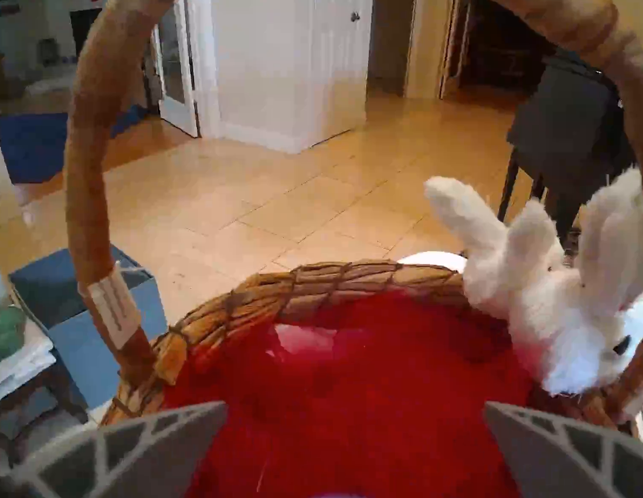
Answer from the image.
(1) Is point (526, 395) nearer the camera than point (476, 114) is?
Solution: yes
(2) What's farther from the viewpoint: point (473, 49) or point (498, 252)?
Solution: point (473, 49)
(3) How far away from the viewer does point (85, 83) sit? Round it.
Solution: 0.1 m
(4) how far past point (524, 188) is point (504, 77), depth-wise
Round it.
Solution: 2.3 m
